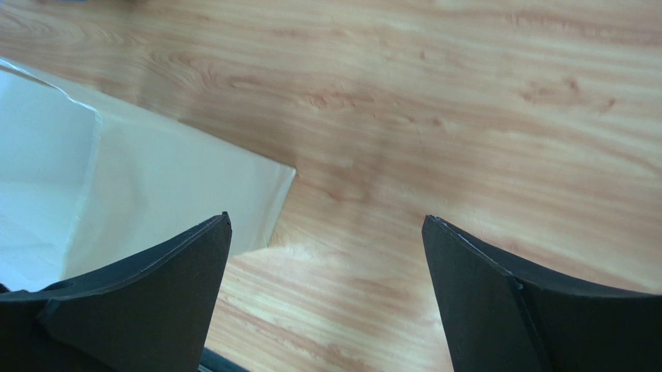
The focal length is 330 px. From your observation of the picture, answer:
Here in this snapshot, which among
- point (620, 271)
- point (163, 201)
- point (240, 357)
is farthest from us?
point (240, 357)

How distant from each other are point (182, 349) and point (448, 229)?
0.10m

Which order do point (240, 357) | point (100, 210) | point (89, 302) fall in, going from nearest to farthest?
point (89, 302), point (100, 210), point (240, 357)

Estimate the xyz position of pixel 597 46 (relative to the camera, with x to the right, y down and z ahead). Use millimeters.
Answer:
(284, -146, 347)

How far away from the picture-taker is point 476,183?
0.37 meters

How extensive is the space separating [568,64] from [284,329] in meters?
0.45

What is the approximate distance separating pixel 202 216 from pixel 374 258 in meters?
0.20

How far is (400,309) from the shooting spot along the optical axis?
0.38 m

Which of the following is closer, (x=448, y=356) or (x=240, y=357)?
(x=448, y=356)

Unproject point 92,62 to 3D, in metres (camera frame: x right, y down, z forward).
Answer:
(-0.394, -0.205, 0.554)

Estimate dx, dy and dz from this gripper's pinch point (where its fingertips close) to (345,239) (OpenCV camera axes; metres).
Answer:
(0.024, 0.050, 0.258)

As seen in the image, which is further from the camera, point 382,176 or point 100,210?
point 382,176

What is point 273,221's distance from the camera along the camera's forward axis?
42.8cm

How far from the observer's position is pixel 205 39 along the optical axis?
0.49m

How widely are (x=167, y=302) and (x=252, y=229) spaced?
292 millimetres

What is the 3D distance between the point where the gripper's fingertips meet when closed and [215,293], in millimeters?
54

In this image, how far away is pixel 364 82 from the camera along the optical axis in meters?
0.42

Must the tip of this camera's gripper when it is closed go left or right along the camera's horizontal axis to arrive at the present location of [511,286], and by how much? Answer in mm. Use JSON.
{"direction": "right", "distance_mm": 43}

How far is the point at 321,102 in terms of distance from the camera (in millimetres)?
431

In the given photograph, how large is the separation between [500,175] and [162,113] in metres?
0.47

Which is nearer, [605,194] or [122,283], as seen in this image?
[122,283]

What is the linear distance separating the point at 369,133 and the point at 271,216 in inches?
6.29

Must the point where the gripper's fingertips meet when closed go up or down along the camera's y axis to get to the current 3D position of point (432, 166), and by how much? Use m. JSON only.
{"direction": "up", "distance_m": 0.039}

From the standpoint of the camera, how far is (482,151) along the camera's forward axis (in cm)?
37.1

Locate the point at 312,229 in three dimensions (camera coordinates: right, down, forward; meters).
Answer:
(-0.019, 0.056, 0.421)

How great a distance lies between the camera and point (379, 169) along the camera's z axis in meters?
0.40

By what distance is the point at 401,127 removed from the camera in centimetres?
39.9
